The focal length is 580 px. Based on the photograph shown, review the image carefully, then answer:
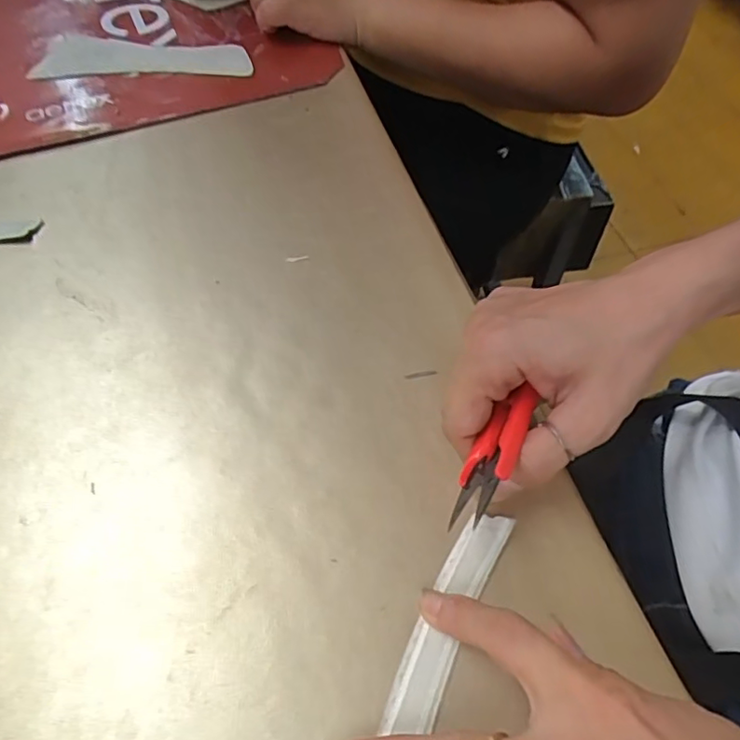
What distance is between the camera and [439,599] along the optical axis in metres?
0.232

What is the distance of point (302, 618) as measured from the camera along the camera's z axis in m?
0.239

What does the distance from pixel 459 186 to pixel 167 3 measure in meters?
0.344

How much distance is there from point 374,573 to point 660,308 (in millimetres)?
162

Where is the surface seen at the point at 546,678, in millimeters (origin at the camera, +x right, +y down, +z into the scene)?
(59, 103, 195)

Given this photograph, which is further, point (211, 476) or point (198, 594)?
point (211, 476)

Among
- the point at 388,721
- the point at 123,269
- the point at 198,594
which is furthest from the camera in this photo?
the point at 123,269

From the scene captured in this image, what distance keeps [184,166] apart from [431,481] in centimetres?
26.8

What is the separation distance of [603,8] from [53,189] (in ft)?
1.253

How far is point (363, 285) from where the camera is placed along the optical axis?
0.334 meters

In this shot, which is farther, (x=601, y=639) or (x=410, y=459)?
(x=410, y=459)

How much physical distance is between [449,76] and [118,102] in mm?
260

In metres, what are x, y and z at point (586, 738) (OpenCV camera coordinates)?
(0.066, 0.112, 0.178)

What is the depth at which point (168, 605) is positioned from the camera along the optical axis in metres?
0.241

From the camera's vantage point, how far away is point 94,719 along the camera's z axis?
0.218 meters

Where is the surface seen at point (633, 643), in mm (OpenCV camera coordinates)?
(109, 113, 241)

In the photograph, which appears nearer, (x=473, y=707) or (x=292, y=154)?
(x=473, y=707)

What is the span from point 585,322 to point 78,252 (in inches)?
11.34

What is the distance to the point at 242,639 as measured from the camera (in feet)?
0.767

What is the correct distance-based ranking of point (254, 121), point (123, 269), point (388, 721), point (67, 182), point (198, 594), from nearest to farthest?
1. point (388, 721)
2. point (198, 594)
3. point (123, 269)
4. point (67, 182)
5. point (254, 121)

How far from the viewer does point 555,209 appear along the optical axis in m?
0.731

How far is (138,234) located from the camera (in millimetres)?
358

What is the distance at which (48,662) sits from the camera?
0.228 meters
